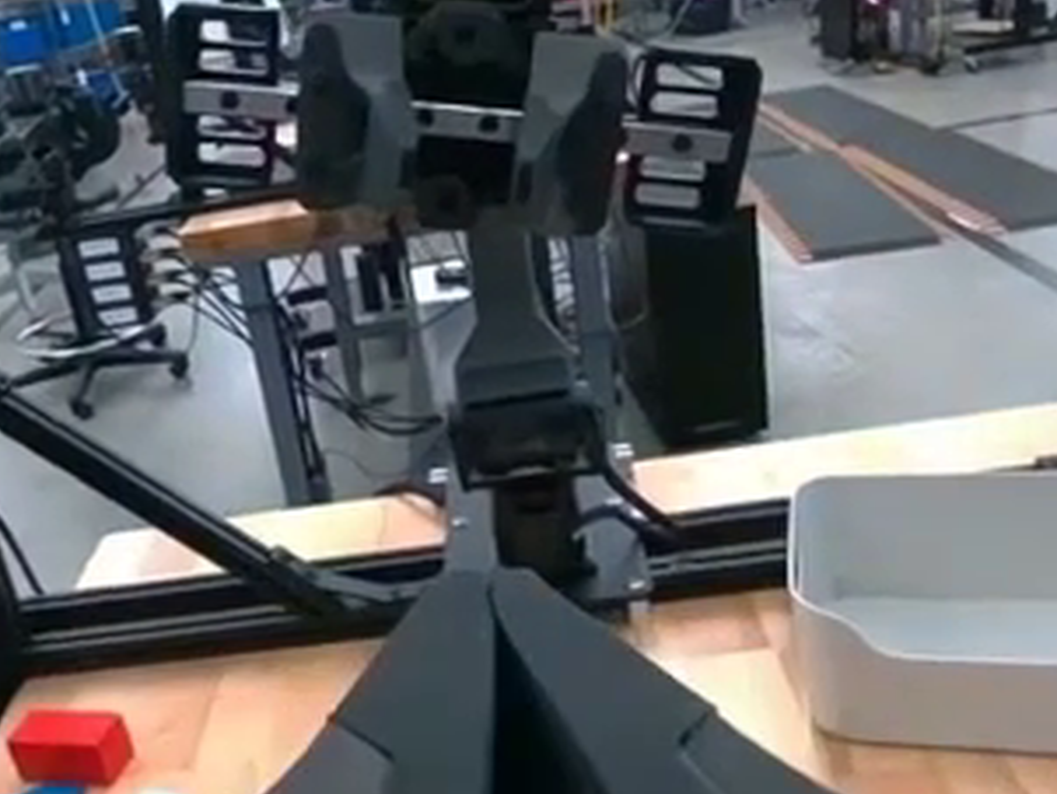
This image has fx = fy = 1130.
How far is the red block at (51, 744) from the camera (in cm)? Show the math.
Physical size ≈ 6.8 cm
Endpoints: (8, 742), (130, 750)
Size in pixels = √((130 - 8)² + (750 - 742)²) = 122 px
Distance = focal length × physical size / size in pixels = 1130 × 6.8 / 122 = 63.0 cm
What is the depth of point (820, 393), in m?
2.652
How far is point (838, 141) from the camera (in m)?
4.627
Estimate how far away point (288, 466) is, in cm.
212.2
